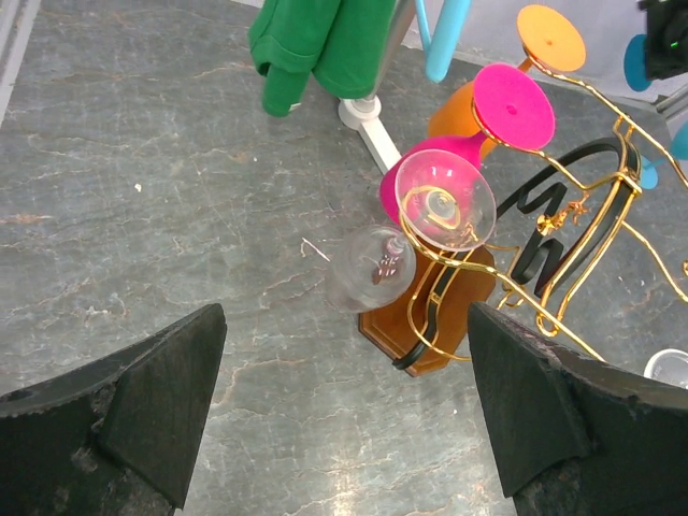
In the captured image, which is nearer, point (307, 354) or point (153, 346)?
point (153, 346)

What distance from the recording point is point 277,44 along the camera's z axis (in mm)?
369

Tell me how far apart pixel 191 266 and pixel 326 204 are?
18.5cm

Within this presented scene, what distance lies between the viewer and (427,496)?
469 mm

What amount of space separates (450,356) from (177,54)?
519 millimetres

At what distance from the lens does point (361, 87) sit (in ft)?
1.231

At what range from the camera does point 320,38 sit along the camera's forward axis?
1.118 ft

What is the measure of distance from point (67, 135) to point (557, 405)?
0.568m

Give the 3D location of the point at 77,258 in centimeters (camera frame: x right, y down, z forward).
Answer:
(-29.0, 0.1, 44.2)

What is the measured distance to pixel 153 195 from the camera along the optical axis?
488 mm

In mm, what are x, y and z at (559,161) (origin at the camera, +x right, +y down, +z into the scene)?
(241, -110, 481)

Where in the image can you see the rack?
(581, 215)

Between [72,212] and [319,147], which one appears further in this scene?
[319,147]

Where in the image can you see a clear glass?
[369,269]

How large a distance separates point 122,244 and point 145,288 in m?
0.057

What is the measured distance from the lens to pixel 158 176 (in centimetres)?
49.6

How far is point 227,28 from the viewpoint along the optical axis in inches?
23.53

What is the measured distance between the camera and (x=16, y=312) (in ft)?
1.342

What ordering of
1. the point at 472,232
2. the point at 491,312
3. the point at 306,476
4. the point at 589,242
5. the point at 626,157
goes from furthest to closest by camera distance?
the point at 306,476 > the point at 626,157 > the point at 589,242 > the point at 472,232 > the point at 491,312
